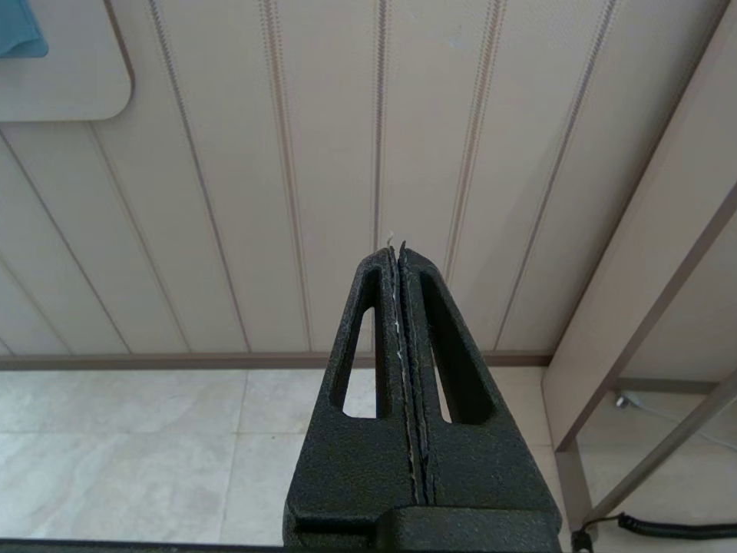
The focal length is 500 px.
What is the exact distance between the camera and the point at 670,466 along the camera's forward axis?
94.1cm

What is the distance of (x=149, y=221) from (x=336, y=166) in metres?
0.30

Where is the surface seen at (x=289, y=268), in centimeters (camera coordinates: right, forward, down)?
(-13.2, 85.0, -1.4)

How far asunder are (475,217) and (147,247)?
517 millimetres

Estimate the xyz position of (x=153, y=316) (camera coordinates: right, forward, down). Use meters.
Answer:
(-0.396, 0.932, 0.072)

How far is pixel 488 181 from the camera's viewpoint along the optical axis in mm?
726

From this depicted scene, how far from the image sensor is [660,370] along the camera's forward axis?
38.85 inches

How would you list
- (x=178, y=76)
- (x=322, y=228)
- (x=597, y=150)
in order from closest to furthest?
1. (x=178, y=76)
2. (x=597, y=150)
3. (x=322, y=228)

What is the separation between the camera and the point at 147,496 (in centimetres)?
87.3

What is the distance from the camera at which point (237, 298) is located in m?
0.90

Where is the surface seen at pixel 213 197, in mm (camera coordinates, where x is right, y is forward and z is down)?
(-224, 738, -115)

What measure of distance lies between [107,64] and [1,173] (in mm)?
261

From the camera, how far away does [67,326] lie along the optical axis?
0.95 m

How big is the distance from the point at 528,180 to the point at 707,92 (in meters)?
0.22

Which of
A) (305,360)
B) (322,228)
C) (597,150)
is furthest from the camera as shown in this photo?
(305,360)

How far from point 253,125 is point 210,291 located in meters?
0.34

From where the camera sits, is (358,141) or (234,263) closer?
(358,141)

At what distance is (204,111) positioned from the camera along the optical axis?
637 millimetres

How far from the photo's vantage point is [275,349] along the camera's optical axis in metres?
1.02

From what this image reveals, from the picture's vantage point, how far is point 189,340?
39.20 inches

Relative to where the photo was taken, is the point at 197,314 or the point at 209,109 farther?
the point at 197,314

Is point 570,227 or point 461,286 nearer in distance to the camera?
point 570,227

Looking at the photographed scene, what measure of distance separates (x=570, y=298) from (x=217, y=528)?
72.7 centimetres
